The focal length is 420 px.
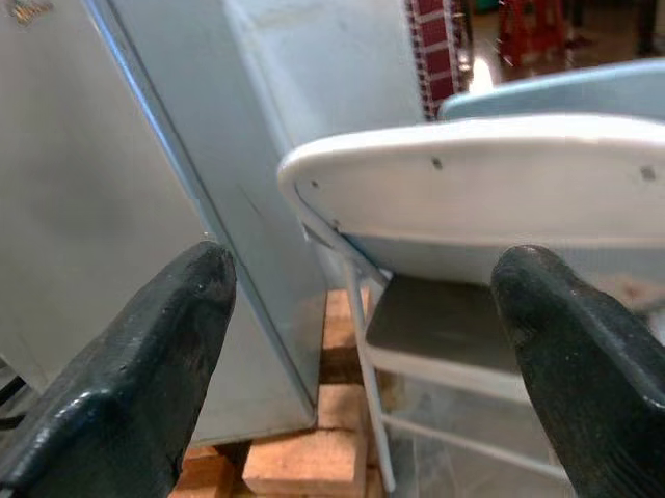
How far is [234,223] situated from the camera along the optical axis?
0.57 meters

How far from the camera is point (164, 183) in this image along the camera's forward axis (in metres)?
0.48

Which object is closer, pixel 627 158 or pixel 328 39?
pixel 627 158

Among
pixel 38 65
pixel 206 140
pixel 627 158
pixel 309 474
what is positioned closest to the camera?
pixel 627 158

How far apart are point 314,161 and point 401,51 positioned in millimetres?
482

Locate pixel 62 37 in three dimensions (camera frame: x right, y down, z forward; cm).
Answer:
(-25.8, -19.6, 40.2)

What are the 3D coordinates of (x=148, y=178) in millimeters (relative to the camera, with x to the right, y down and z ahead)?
(-210, -73, 479)

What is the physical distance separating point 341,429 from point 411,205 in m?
0.51

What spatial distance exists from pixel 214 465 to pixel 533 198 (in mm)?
869

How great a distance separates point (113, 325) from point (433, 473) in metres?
0.92

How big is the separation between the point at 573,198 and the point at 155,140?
0.40 metres

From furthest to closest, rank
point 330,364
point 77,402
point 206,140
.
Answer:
point 330,364, point 206,140, point 77,402

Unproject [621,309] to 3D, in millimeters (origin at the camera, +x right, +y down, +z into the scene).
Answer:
(48, 11, 70)

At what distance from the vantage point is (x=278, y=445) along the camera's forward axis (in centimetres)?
76.3

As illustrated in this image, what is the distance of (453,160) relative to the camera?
32.8 cm

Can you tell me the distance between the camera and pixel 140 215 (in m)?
0.51

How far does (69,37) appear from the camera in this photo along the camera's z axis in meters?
0.40

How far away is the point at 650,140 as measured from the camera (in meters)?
0.26

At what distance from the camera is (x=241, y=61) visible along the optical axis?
735 millimetres

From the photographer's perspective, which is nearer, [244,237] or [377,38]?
[244,237]

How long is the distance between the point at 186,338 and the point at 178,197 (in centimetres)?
45.1

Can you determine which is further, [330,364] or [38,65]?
[330,364]

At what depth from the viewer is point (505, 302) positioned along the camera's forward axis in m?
0.09
